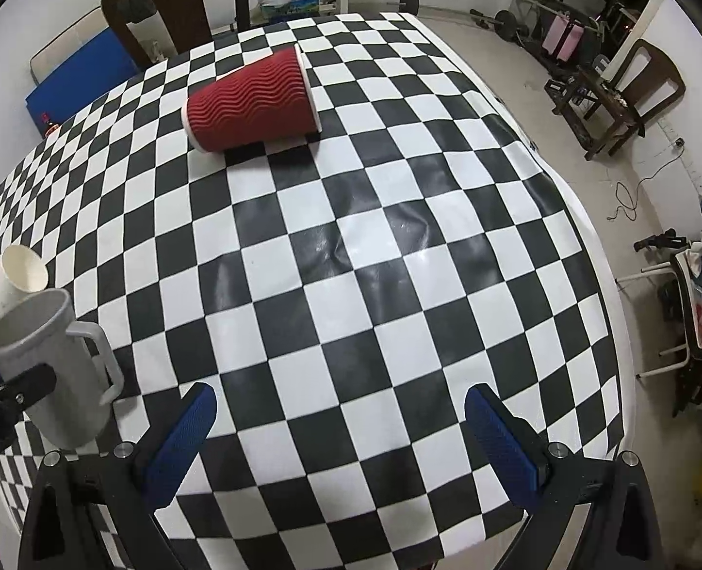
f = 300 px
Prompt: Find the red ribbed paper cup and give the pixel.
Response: (250,102)

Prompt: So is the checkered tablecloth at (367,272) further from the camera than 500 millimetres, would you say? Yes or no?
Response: No.

